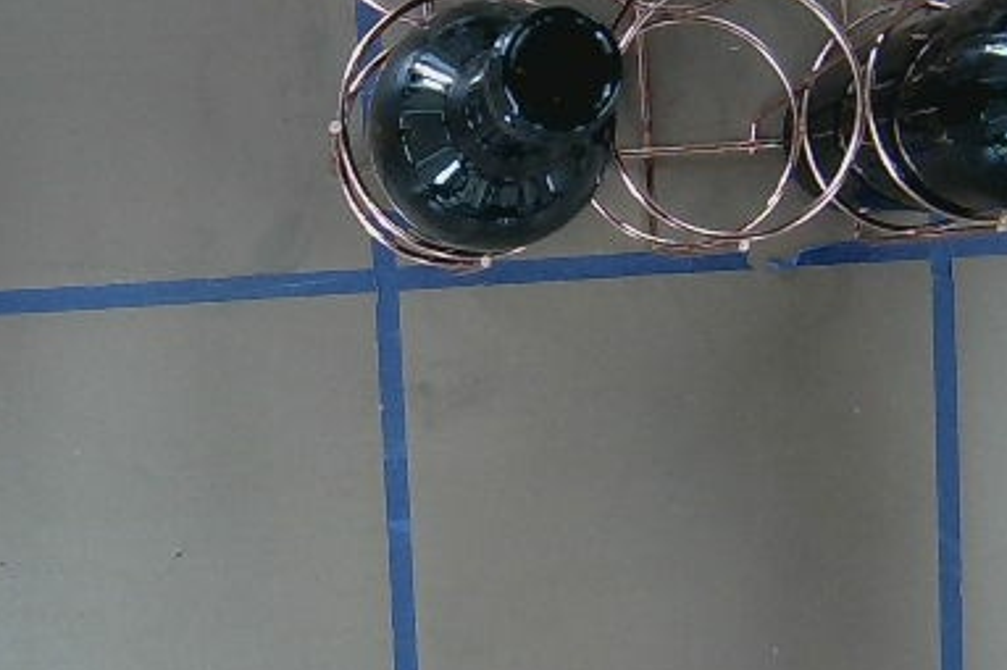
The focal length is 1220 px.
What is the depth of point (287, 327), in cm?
50.8
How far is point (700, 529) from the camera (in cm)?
52.5
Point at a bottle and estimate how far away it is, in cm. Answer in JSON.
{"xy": [500, 64], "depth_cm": 25.2}
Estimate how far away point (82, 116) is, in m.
0.497
